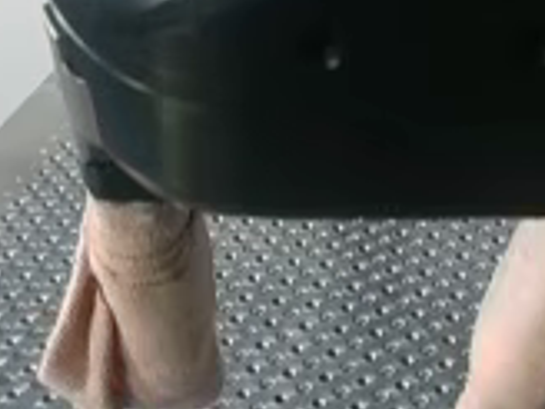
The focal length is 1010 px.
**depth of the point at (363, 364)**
I'd estimate 528 mm.

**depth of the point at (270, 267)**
I'd estimate 609 mm.

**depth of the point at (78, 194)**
I'd estimate 695 mm.

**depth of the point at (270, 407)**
I'd estimate 504 mm.

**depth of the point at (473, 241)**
I'd estimate 619 mm.

